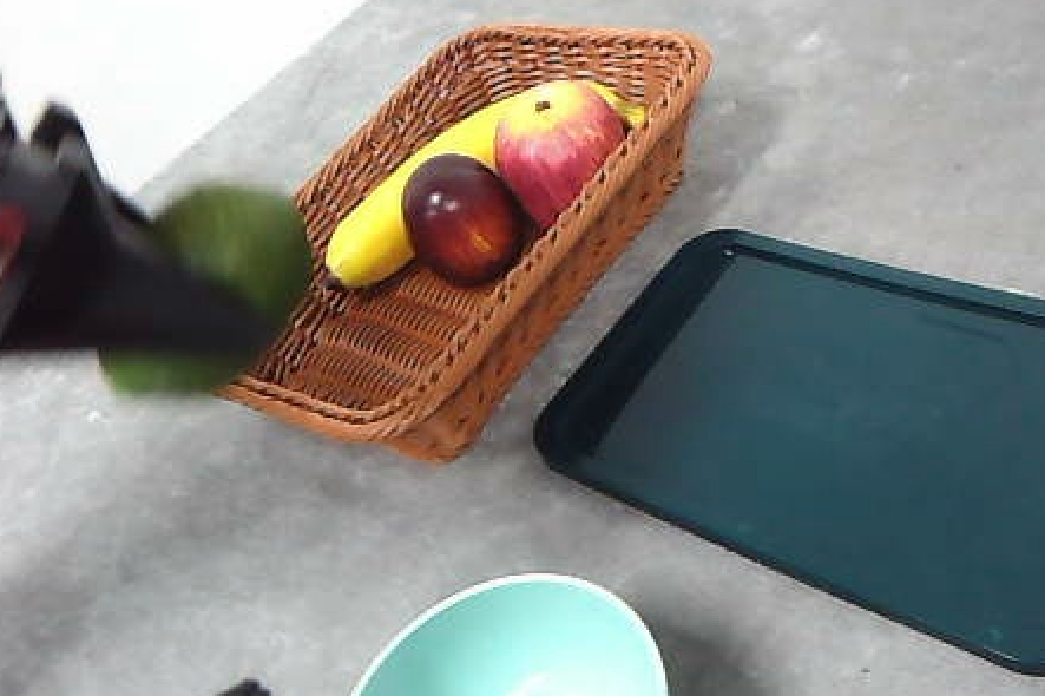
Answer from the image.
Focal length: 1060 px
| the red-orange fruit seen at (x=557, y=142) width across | 6.5 cm |
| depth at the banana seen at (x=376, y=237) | 57.1 cm |
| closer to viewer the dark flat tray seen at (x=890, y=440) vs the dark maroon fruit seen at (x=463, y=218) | the dark flat tray |
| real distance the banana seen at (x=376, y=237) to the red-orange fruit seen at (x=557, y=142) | 11.5 cm |
